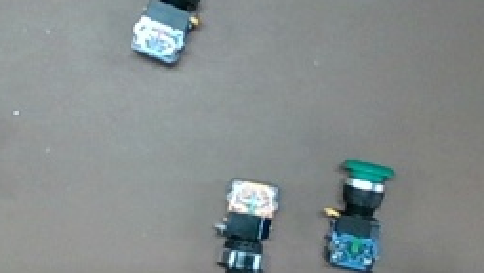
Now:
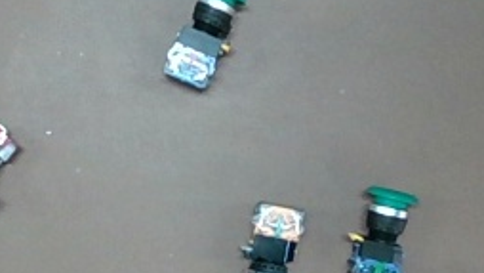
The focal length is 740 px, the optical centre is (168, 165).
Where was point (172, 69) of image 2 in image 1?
[139, 44]
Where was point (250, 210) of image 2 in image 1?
[223, 187]
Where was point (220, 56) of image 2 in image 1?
[188, 29]
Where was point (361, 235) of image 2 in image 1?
[337, 210]
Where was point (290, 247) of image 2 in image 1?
[265, 223]
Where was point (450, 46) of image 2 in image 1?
[426, 14]
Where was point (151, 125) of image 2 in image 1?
[121, 102]
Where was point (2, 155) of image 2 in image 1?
out of view
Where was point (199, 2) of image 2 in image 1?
out of view
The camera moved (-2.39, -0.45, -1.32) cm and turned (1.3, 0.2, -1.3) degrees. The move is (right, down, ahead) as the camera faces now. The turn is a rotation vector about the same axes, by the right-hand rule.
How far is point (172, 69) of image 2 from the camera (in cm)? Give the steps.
Match in image 1: (139, 44)
Lens distortion: small
Corrected for the turn = (139, 44) rotated by (-1.3, -0.2, 1.3) degrees = (139, 61)
Disparity in x = 139 - 172 = -33 px
Pixels from centre = 139 - 168 = -29 px
Depth = (focal length * move right - pixels from centre * move ahead) / disparity = (740 * (-2.39) - (-29) * (-1.32)) / (-33) = (-1768.6 - 38.28) / (-33) = -1806.88 / (-33) = 54.8 cm
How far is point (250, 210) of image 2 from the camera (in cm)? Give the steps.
Match in image 1: (223, 187)
Lens distortion: small
Corrected for the turn = (223, 187) rotated by (-1.3, -0.2, 1.3) degrees = (220, 205)
Disparity in x = 220 - 250 = -30 px
Pixels from centre = 220 - 168 = 52 px
Depth = (focal length * move right - pixels from centre * move ahead) / disparity = (740 * (-2.39) - 52 * (-1.32)) / (-30) = (-1768.6 - (-68.64)) / (-30) = -1699.96 / (-30) = 56.7 cm
